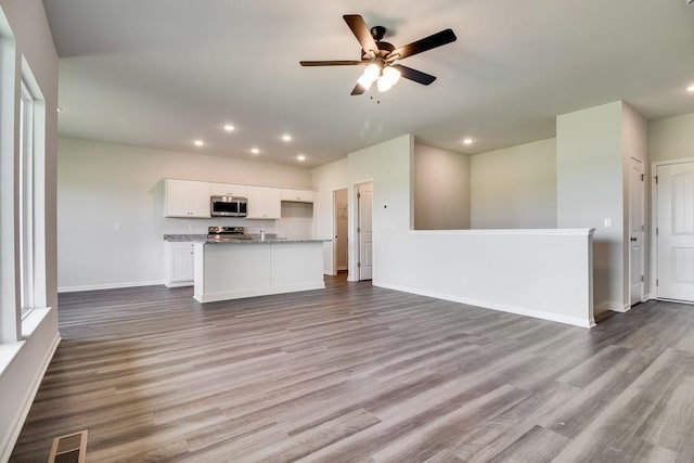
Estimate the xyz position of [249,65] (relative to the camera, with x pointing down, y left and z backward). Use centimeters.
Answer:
(-164, 96, -332)

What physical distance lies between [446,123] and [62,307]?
610 centimetres

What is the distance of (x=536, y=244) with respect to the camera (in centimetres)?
413

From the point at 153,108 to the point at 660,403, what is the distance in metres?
5.81

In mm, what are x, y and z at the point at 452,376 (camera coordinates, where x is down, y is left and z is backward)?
(1039, -756, -2393)

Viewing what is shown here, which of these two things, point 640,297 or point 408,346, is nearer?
point 408,346

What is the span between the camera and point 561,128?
4.78 m

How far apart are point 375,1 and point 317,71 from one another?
3.76ft

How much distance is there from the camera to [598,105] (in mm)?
4367

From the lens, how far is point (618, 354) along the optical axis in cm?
285

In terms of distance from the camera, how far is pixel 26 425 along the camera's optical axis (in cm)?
179

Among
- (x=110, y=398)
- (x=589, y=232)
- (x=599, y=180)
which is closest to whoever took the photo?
(x=110, y=398)

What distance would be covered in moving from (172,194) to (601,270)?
7117mm

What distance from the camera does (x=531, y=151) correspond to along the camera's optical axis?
628cm

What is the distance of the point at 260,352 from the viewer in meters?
2.88

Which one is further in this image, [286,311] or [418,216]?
[418,216]

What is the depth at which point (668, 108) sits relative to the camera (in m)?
4.46

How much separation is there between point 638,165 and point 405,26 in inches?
164

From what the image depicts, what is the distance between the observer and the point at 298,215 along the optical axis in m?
8.45

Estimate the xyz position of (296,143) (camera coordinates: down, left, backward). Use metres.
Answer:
(-1.64, 0.94, -6.26)

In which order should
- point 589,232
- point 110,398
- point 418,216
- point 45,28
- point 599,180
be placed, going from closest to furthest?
point 110,398
point 45,28
point 589,232
point 599,180
point 418,216

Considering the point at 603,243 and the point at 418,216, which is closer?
the point at 603,243

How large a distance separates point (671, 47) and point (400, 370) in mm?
3692
